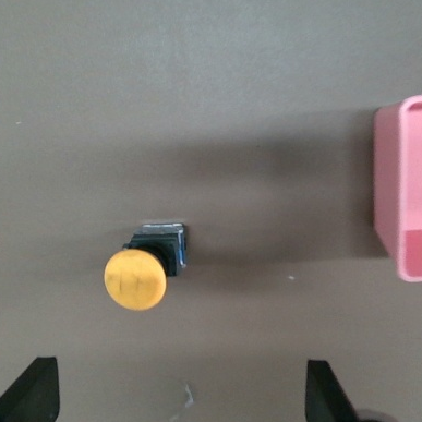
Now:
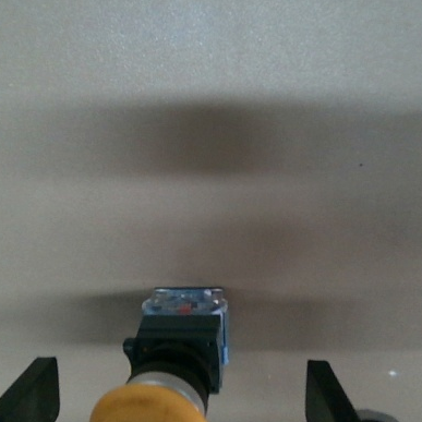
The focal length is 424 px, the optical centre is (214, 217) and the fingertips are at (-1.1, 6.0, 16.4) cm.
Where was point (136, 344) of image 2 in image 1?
[129, 245]
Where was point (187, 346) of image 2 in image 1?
[157, 244]
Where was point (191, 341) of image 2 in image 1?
[159, 242]
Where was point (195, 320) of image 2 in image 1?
[163, 234]
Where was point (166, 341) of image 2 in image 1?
[145, 241]
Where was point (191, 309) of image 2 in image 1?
[162, 231]
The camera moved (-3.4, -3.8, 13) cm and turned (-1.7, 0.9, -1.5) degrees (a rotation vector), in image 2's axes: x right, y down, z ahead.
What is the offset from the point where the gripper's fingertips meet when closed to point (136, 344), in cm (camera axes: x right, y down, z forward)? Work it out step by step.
In image 1: (129, 245)
Lens distortion: small
With the camera's turn undone = (129, 245) rotated by (1.7, -0.9, 1.5) degrees = (122, 230)
Disparity in y = 230 - 344 = -114 px
Pixels from centre = 230 - 217 = 13 px
Depth = (focal length · move down - pixels from centre · move ahead) / disparity = (424 · (-3.8) - 13 · 13) / (-114) = (-1611.2 - 169) / (-114) = -1780.2 / (-114) = 15.6 cm
Right of the camera = (x - centre x) · depth / focal length = (136 - 214) · 15.6 / 424 = -2.9 cm
Down from the camera = (y - centre y) · depth / focal length = (344 - 217) · 15.6 / 424 = 4.7 cm
Offset = (right, down, depth) - fingertips = (-2.9, 4.7, 15.6) - (-1.1, 6.0, 16.4) = (-1.8, -1.3, -0.8) cm
Would the fingertips close on that exact spot? maybe
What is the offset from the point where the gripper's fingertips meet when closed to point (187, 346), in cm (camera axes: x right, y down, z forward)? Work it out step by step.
In image 1: (157, 244)
Lens distortion: small
With the camera's turn undone = (157, 244) rotated by (1.7, -0.9, 1.5) degrees = (150, 230)
Disparity in y = 230 - 346 = -116 px
Pixels from centre = 230 - 217 = 13 px
Depth = (focal length · move down - pixels from centre · move ahead) / disparity = (424 · (-3.8) - 13 · 13) / (-116) = (-1611.2 - 169) / (-116) = -1780.2 / (-116) = 15.3 cm
Right of the camera = (x - centre x) · depth / focal length = (187 - 214) · 15.3 / 424 = -1.0 cm
Down from the camera = (y - centre y) · depth / focal length = (346 - 217) · 15.3 / 424 = 4.7 cm
Offset = (right, down, depth) - fingertips = (-1.0, 4.7, 15.3) - (-1.1, 6.0, 16.4) = (0.1, -1.3, -1.1) cm
Would the fingertips close on that exact spot? maybe
